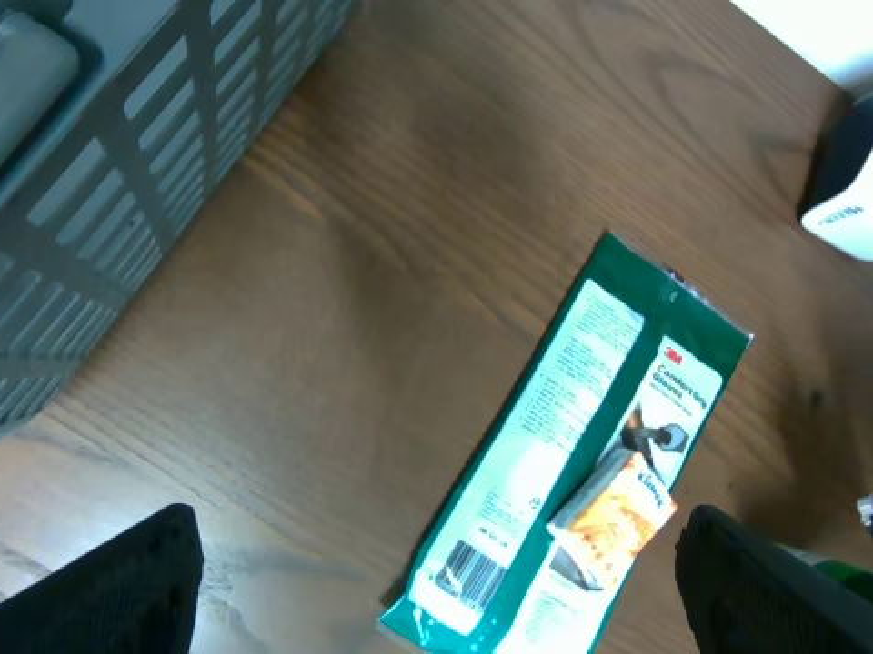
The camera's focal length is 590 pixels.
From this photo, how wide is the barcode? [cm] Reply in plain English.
The barcode: about 3.7 cm.
